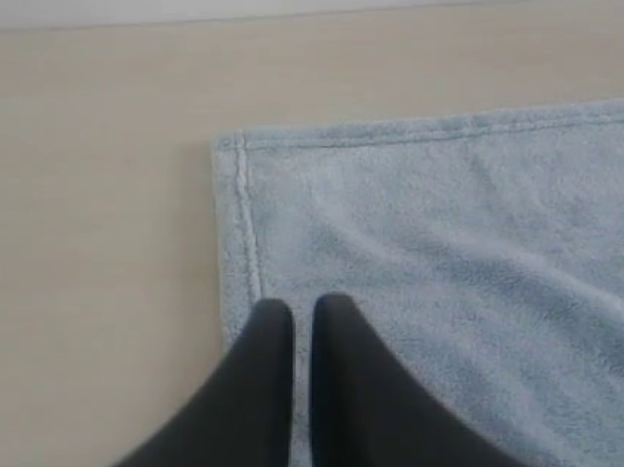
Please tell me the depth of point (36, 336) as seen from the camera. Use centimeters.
It's about 38.2 centimeters away.
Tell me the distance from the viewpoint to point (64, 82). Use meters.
0.564 meters from the camera.
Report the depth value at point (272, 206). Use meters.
0.450 meters or so.
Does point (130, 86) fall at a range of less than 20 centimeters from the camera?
Nope
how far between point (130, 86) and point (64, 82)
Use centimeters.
That's roughly 5.4 centimeters.
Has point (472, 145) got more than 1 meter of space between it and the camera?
Nope
